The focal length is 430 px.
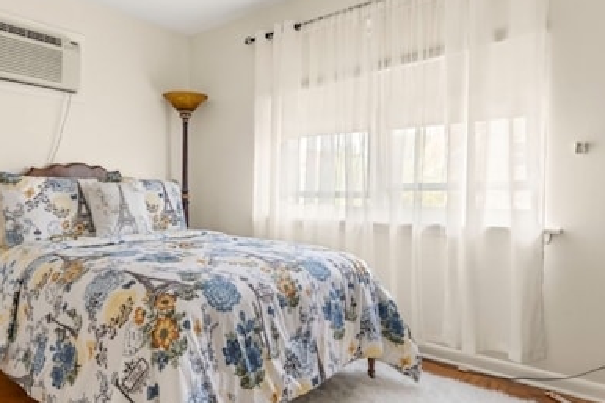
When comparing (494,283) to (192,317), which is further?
(494,283)

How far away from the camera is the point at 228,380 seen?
1393 mm

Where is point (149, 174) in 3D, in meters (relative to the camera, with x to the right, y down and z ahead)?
(-1.32, -0.23, 3.52)

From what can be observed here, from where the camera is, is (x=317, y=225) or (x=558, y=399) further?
(x=317, y=225)

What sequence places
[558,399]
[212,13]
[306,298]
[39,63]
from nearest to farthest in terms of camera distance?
[306,298] < [558,399] < [39,63] < [212,13]

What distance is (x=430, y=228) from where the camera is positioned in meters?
2.66

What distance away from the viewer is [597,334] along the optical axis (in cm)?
228

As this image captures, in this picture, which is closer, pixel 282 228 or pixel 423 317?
pixel 423 317

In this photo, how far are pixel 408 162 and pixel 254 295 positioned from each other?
1.50 m

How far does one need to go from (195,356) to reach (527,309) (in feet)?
5.91

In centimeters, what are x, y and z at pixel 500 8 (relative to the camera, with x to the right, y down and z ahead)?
(102, -102, 244)

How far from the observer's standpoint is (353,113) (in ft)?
9.44

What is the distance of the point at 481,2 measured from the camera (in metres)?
2.44

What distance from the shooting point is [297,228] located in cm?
315

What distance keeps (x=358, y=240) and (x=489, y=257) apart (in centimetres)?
74

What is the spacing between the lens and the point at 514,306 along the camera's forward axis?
7.77 feet

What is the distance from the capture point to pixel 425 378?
7.77ft

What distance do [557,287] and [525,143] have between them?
0.73 metres

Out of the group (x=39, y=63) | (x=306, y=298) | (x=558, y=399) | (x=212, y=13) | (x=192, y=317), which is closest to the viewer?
(x=192, y=317)

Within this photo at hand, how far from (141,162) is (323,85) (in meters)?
1.62

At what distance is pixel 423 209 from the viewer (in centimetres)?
265

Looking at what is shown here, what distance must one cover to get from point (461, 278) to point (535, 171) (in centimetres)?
65

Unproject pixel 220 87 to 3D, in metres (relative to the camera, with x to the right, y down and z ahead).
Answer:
(-0.73, -1.00, 3.65)
